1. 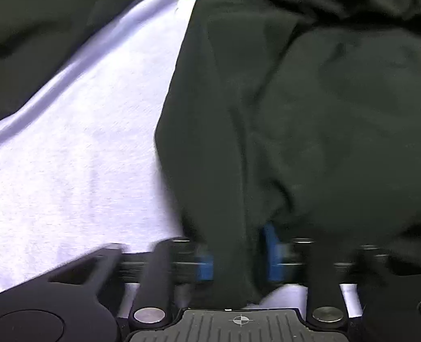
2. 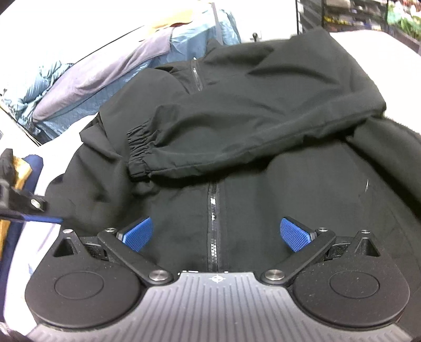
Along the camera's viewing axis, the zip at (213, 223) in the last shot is 20.9 centimeters out.
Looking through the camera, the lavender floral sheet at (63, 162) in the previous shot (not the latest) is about 17.9 centimeters away.
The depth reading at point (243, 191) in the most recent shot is 21.6 centimeters.
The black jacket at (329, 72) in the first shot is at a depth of 20.2 centimeters.
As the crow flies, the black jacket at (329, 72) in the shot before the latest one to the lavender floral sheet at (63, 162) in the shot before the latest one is 19.5 centimeters.
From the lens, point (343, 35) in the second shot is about 30.7 centimeters away.
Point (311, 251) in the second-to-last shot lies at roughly 9.6 centimeters from the camera.
